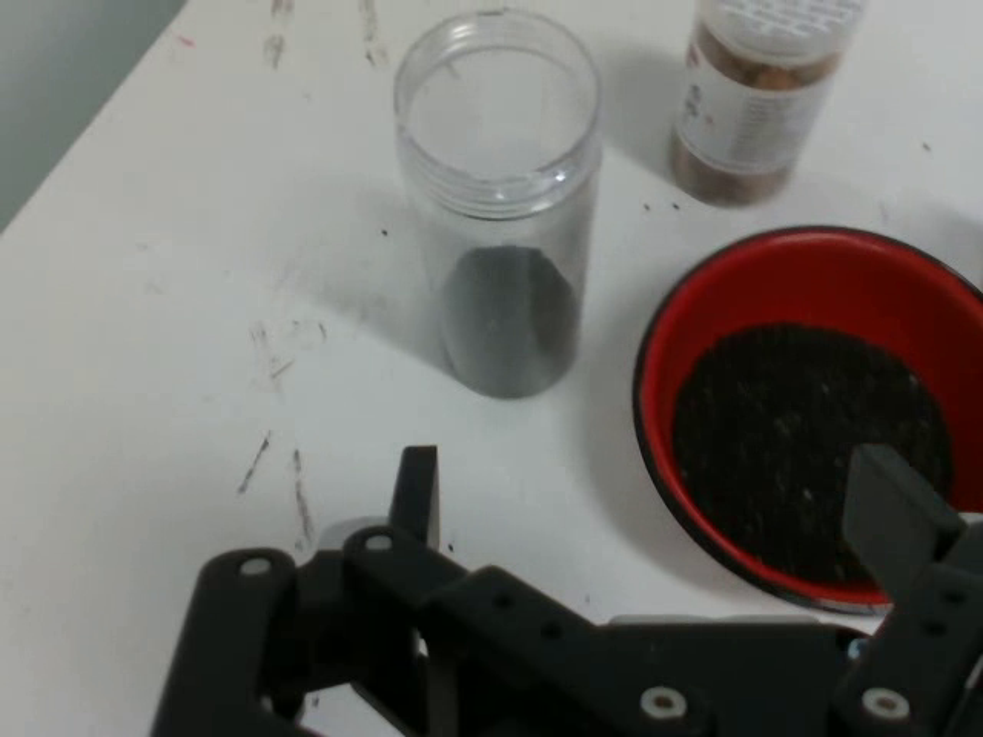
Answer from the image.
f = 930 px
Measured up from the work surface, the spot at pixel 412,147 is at 176 mm.
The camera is 399 mm above the work surface.
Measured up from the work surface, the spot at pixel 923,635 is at 287 mm.
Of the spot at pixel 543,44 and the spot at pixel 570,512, the spot at pixel 543,44 is higher.
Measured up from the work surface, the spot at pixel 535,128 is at 168 mm.
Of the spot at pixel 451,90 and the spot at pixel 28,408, the spot at pixel 28,408 is lower.
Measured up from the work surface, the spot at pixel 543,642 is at 289 mm.
